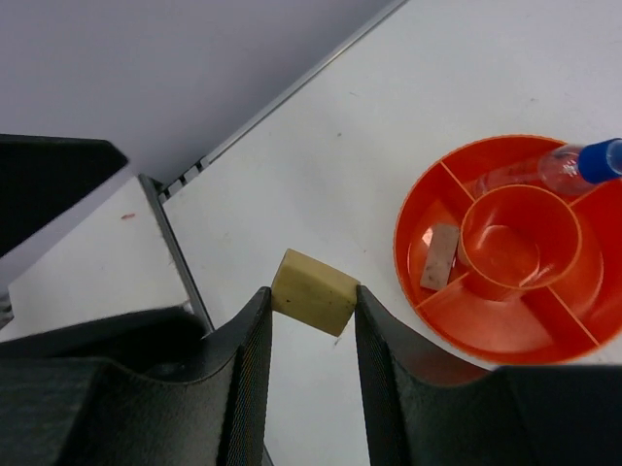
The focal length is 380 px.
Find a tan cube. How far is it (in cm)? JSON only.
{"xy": [313, 290], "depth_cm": 13.6}
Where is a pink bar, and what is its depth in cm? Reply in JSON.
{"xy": [438, 256], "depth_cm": 29.7}
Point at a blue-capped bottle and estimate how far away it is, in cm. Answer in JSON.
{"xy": [575, 165], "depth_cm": 21.9}
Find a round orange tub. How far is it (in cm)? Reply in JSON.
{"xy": [418, 209], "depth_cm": 29.0}
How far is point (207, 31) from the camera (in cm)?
38.4
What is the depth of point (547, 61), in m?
0.339
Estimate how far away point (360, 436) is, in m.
0.333
